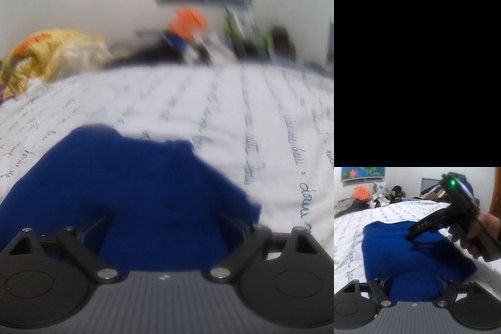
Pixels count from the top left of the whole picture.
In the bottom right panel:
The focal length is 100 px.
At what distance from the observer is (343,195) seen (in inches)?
51.81

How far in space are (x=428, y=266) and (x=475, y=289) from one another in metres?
0.088

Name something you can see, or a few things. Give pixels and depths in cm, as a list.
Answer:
- folded blue garment (402,250): 16.8 cm
- white bed sheet (338,250): 19.4 cm

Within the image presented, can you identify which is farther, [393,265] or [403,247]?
[403,247]

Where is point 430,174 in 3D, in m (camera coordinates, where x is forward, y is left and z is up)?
(1.757, -0.344, 1.836)

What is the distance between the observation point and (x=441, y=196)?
1433mm

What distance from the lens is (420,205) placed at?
64.6 cm

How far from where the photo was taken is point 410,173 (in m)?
2.008

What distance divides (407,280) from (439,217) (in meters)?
0.110

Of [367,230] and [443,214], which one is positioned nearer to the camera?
[443,214]

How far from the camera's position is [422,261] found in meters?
0.156

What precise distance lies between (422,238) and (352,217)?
1.530ft

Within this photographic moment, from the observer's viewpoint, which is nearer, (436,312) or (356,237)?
(436,312)

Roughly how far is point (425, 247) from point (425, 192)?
213.2 cm

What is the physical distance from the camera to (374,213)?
0.475 m

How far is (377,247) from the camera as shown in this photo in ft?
0.532

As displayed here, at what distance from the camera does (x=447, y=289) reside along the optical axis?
8.0 cm

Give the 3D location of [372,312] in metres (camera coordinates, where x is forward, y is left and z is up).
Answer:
(0.045, 0.028, -0.039)
